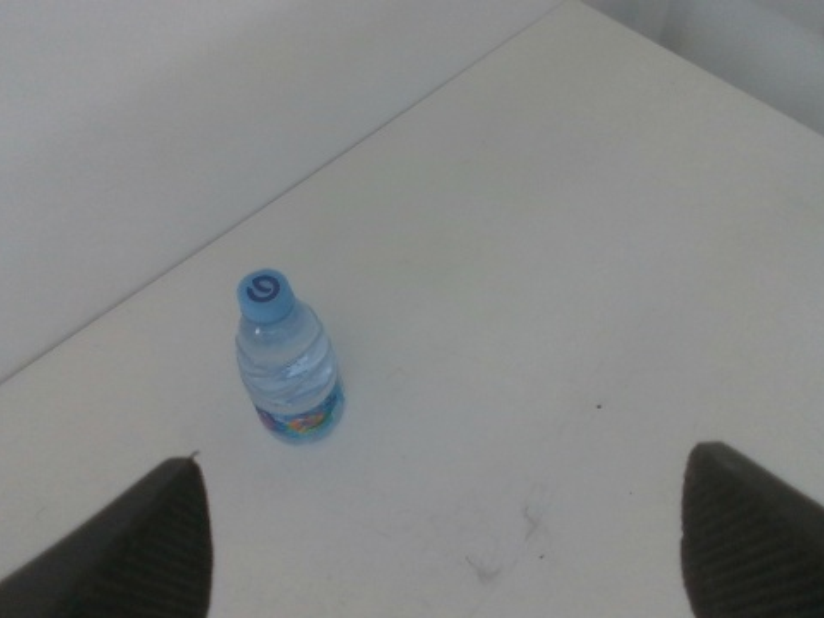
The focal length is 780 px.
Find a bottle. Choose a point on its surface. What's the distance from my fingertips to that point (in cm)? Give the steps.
Where the fingertips would meet: at (444, 511), depth ~ 11.9 cm
Bottle: at (284, 345), depth ~ 47.7 cm
Forward = object depth - fingertip depth = 47.7 - 11.9 = 35.8 cm
Right of the fingertips ~ -8.6 cm
Down from the fingertips ~ -0.9 cm
Distance = sqrt(forward**2 + right**2 + down**2) = sqrt(35.8**2 + (-8.6)**2 + (-0.9)**2) = 36.8 cm
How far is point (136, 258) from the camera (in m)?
0.65
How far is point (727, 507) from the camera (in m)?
0.10
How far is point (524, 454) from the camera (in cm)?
57.1
